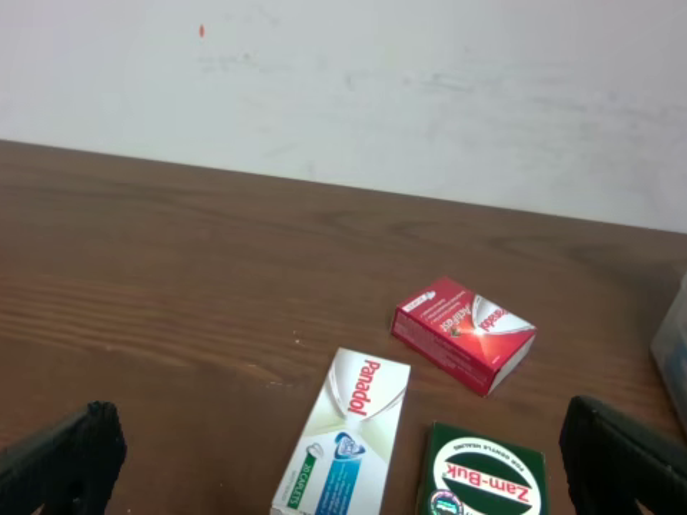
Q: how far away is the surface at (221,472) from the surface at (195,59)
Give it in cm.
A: around 46.4 centimeters
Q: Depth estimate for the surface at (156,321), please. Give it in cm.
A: around 35.5 centimeters
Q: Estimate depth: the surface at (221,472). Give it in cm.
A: around 25.7 centimeters
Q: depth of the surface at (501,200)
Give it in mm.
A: around 612 millimeters
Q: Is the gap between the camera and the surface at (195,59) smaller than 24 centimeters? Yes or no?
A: no
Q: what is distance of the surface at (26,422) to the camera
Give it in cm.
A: around 26.7 centimeters
